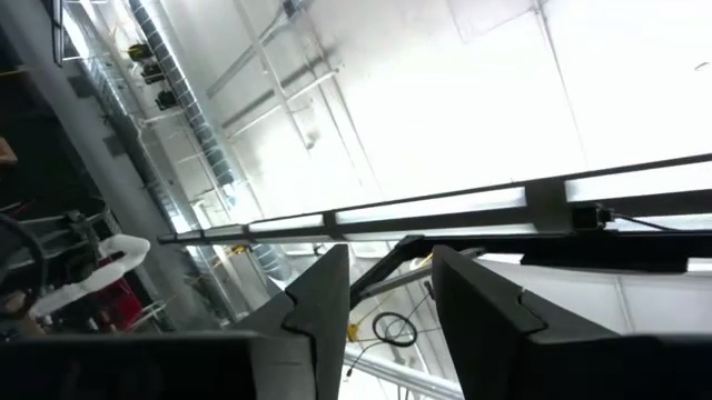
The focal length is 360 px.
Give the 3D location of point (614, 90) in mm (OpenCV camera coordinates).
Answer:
(1103, -486, 1533)

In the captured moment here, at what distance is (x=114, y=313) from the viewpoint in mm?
3306

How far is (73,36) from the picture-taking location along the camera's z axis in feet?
13.271

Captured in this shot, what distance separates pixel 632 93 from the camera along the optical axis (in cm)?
149.9

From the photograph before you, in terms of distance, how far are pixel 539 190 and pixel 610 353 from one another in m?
1.381

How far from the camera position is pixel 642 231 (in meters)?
0.560

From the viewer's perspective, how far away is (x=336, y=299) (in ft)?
0.265

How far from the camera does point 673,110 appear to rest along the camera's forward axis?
4.710 feet

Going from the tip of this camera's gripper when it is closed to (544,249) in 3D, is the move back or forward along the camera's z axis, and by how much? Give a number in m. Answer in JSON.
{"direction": "forward", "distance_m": 0.551}

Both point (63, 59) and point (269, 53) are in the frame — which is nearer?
point (269, 53)

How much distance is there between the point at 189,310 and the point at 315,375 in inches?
206.18

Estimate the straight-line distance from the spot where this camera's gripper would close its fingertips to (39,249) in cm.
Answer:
40.9

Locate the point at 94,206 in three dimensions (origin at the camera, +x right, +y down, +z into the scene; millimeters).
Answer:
(-3032, 31, 4090)

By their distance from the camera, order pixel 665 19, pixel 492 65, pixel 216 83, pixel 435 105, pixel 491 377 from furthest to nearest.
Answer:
pixel 216 83 → pixel 435 105 → pixel 492 65 → pixel 665 19 → pixel 491 377

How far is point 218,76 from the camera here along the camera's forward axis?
348.2cm

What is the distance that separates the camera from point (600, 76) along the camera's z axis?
1546 millimetres

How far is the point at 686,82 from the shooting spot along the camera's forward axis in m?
1.379

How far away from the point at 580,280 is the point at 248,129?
117.48 inches

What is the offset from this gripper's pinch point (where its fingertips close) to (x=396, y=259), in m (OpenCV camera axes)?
(0.086, 0.122, 0.797)

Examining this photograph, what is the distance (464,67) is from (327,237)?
1203 millimetres

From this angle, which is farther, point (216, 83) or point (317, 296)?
point (216, 83)

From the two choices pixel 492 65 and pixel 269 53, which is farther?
pixel 269 53

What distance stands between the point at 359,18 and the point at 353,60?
26.2 centimetres

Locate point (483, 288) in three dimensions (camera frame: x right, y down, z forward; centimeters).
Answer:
(2.6, 1.8, 7.5)

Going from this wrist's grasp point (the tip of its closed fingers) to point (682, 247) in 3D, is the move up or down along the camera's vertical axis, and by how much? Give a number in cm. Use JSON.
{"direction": "down", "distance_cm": 4.3}

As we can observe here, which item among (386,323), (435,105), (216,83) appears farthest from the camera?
(216,83)

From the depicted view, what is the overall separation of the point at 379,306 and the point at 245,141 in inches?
82.07
